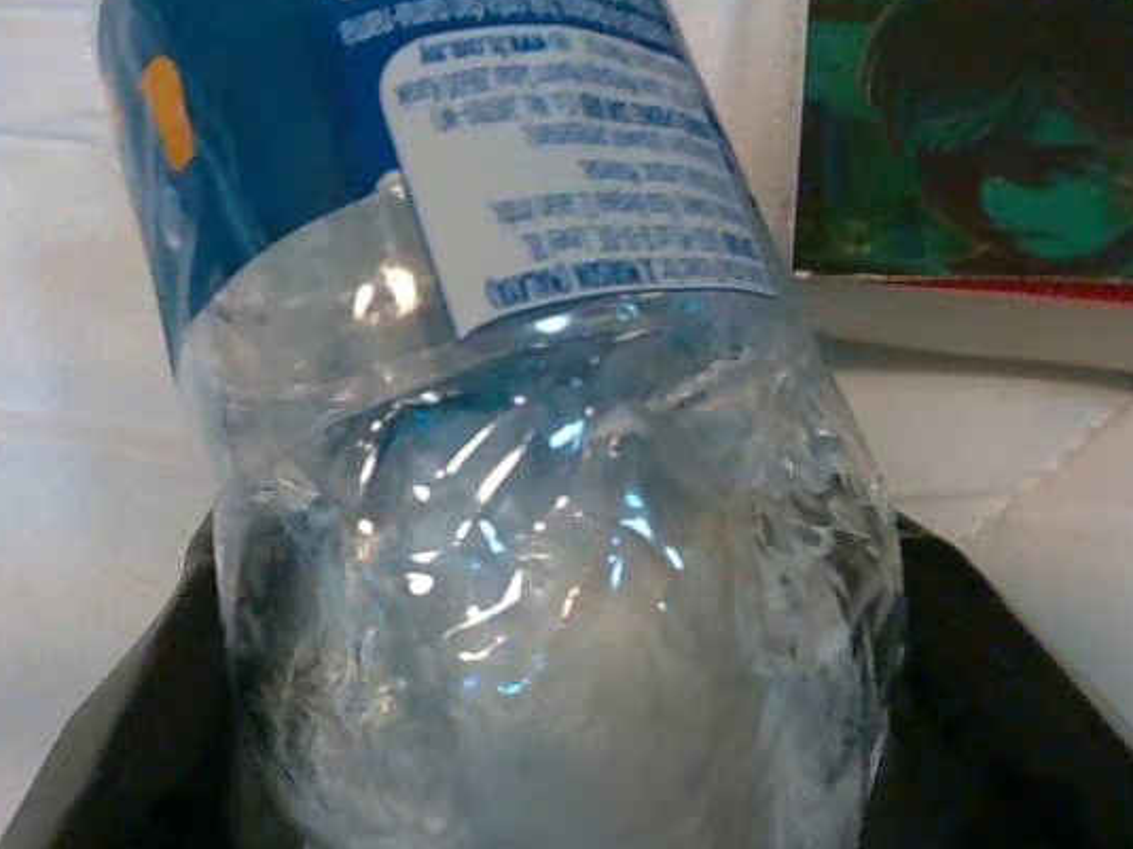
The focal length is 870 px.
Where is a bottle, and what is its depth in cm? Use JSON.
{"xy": [558, 534], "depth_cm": 6.3}
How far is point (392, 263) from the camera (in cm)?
6.6
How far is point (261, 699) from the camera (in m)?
0.068
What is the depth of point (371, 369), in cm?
6.5
